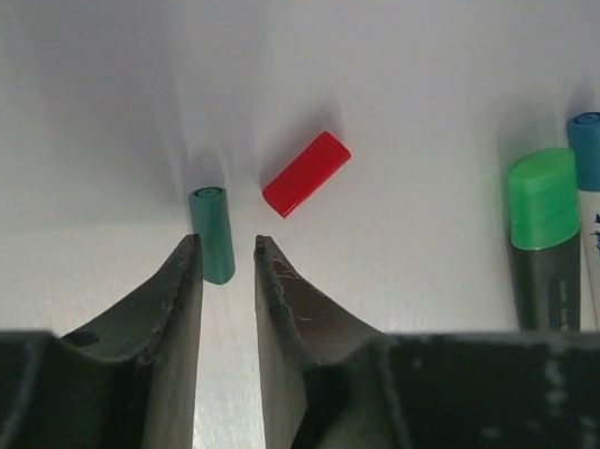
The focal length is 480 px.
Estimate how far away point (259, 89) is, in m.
0.15
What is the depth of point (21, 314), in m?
0.16
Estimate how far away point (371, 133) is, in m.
0.17
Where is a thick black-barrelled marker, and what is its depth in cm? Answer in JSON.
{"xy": [543, 183], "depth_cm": 16.9}
